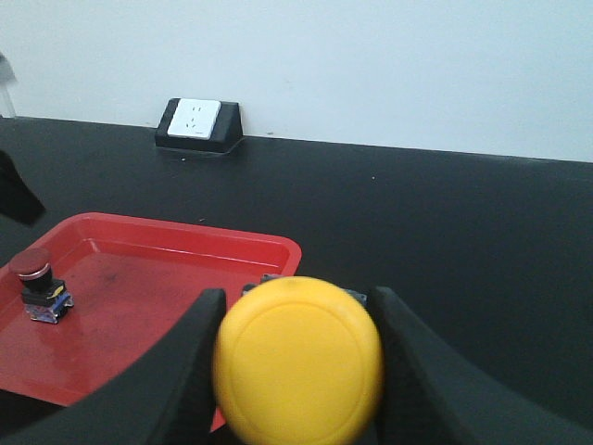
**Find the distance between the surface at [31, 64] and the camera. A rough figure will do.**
About 39 inches.

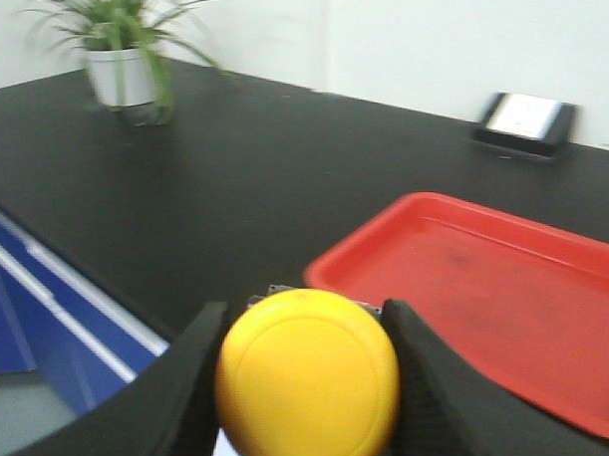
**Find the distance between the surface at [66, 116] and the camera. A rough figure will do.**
About 45 inches.

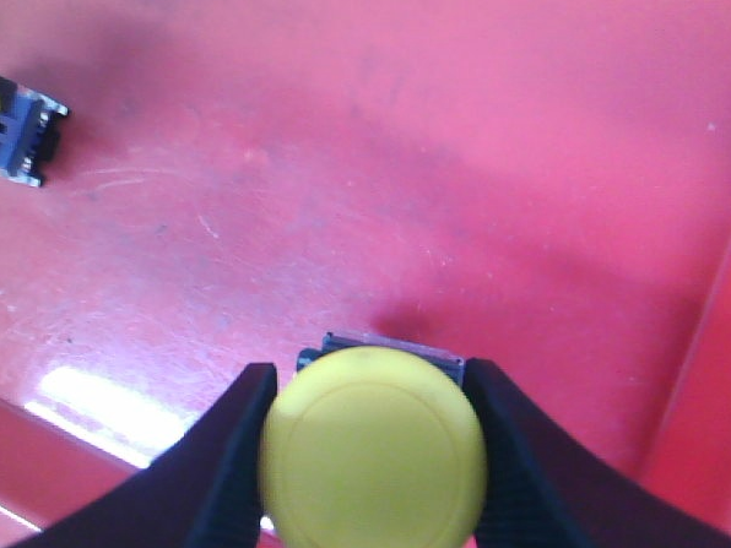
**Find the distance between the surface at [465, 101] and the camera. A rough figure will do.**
About 8 inches.

